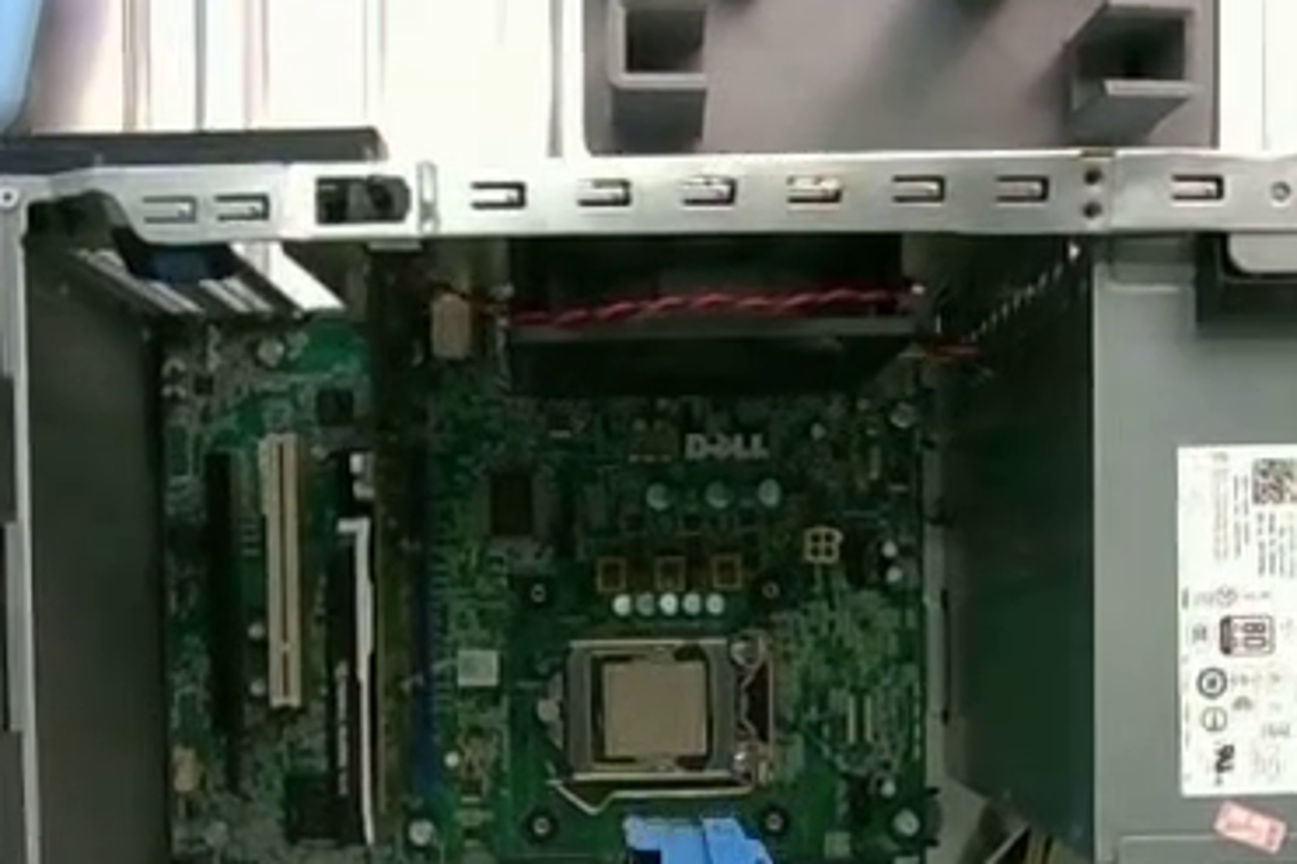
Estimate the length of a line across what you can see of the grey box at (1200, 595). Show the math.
Real size ≈ 13.5 cm
Edges: (1194, 249), (1205, 861)
Size in pixels = √((1205 − 1194)² + (861 − 249)²) = 612 px
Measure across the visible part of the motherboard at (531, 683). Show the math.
Real size ≈ 24.3 cm
Edges: (169, 689), (925, 678)
Size in pixels = √((925 − 169)² + (689 − 678)²) = 756 px
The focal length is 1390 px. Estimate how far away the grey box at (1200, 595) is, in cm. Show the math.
Distance from the camera = focal length × real size / size in pixels = 1390 × 13.5 / 612 = 30.7 cm
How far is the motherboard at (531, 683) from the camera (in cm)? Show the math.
Distance from the camera = focal length × real size / size in pixels = 1390 × 24.3 / 756 = 44.7 cm
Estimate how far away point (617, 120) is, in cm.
43.7
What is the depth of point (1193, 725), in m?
0.307
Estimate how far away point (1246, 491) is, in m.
0.306
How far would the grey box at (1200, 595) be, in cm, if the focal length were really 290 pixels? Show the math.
Distance from the camera = focal length × real size / size in pixels = 290 × 13.5 / 612 = 6.4 cm
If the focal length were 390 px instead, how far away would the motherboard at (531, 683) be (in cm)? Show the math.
Distance from the camera = focal length × real size / size in pixels = 390 × 24.3 / 756 = 12.5 cm
